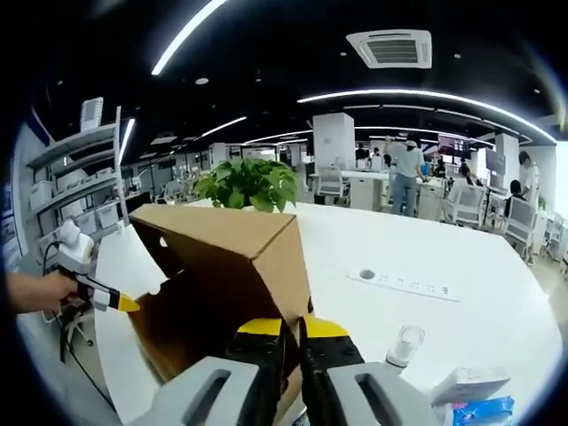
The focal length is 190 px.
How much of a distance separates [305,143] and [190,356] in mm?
5985

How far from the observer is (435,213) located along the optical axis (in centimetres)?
232.8

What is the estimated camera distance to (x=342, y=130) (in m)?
4.75

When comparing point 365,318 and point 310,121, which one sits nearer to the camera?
point 365,318

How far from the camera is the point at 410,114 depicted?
13.086ft

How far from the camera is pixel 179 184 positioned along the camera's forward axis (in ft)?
15.75

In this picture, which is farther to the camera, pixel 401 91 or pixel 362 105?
pixel 362 105

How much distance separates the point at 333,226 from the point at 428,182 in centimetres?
272.3

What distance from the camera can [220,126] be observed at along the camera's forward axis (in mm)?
4744

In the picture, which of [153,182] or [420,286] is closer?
[420,286]

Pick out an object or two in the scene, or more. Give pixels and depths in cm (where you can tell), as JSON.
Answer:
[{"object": "blue-and-white packet", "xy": [484, 412]}, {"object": "raised lid", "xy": [231, 240]}, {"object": "small clear bottle", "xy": [404, 344]}, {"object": "power strip", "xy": [408, 284], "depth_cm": 37.3}]

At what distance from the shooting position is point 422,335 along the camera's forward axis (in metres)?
0.13

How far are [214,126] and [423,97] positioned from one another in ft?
19.23

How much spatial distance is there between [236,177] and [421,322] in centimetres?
62.8

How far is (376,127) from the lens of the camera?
507.4 cm

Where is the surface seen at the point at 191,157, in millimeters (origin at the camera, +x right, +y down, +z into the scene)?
(-3480, -2435, 5389)

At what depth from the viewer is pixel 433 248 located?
0.51 m

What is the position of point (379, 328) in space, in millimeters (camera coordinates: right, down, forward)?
(153, 177, 273)
